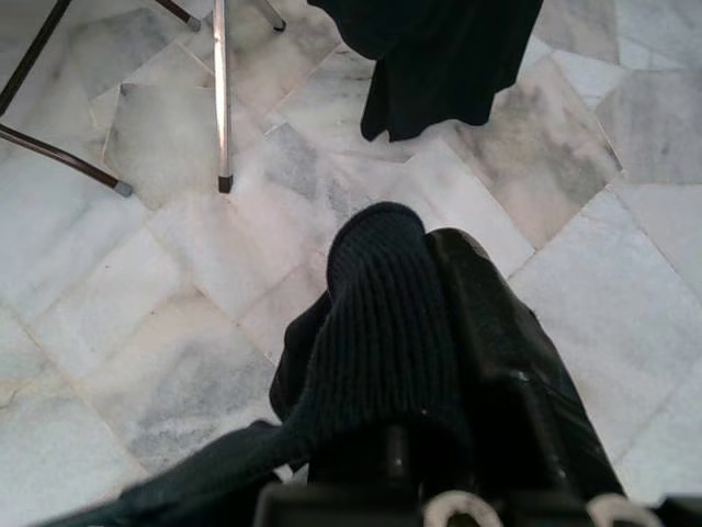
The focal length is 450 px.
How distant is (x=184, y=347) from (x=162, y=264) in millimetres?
157

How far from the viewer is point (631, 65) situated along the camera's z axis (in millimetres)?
996

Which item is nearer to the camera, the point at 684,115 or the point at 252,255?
the point at 252,255

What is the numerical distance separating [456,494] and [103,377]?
77.4 centimetres

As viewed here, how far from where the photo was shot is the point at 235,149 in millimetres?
864

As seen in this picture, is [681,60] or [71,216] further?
[681,60]

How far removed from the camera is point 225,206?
0.820m

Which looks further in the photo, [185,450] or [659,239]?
[659,239]

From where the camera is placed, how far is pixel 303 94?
919 mm

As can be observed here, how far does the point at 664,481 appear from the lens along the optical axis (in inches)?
27.05

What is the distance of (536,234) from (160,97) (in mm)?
797

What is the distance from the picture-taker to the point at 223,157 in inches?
31.25

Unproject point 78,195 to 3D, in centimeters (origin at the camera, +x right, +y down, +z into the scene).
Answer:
(-51.4, -11.0, 81.7)

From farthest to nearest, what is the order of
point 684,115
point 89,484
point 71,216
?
point 684,115, point 71,216, point 89,484

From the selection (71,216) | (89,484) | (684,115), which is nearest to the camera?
(89,484)

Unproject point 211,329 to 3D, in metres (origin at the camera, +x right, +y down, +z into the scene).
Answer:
(-0.239, 0.125, 0.736)

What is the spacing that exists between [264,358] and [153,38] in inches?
28.99

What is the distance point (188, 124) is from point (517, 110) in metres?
0.682

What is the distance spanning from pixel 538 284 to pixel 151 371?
678 mm

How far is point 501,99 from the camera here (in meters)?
0.941

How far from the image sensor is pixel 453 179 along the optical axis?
0.866 metres

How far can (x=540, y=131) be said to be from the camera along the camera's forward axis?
91.8 centimetres

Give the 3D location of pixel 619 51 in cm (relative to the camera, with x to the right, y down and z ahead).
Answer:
(60.8, -46.7, 101.1)
